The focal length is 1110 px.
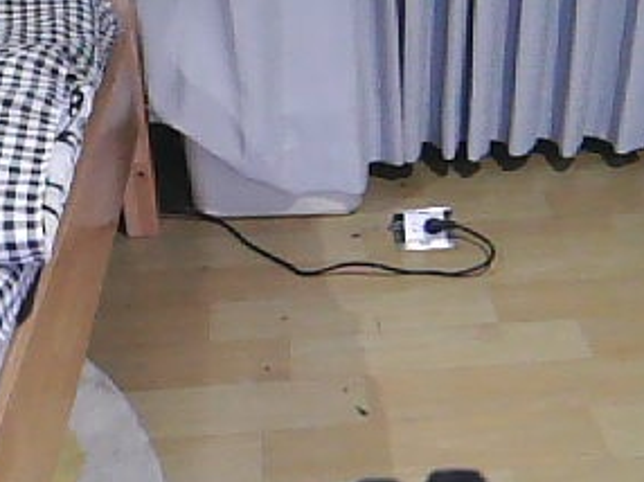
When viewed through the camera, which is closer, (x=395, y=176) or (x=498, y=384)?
(x=498, y=384)

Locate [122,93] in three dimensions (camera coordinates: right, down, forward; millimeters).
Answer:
(-324, -242, 1882)

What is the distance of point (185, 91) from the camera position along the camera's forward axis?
2074 millimetres

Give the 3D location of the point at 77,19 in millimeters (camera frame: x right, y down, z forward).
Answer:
(-352, -322, 1679)

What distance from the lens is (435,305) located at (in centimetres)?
192.8

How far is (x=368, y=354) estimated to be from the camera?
1797mm

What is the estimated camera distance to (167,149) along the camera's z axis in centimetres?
223.9

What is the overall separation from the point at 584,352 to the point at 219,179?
0.80 meters

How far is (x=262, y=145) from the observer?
2118 millimetres

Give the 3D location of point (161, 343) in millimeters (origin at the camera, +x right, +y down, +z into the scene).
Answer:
(-261, 169, 1855)

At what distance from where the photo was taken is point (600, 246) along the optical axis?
6.875 feet

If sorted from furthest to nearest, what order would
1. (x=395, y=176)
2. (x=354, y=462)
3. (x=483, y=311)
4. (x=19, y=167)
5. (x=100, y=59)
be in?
(x=395, y=176) → (x=483, y=311) → (x=100, y=59) → (x=354, y=462) → (x=19, y=167)

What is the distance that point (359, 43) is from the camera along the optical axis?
2.12 metres

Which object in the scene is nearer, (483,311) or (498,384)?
(498,384)

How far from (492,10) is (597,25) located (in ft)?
0.77

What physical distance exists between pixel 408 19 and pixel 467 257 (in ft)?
1.66

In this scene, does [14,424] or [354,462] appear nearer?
[14,424]

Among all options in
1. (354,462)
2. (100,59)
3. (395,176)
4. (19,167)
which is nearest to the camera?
(19,167)

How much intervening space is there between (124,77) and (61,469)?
27.47 inches

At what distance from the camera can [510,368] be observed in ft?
5.74

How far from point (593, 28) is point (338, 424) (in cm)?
108.1

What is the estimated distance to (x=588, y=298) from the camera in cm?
193.3

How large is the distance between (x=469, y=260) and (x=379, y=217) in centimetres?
24.5
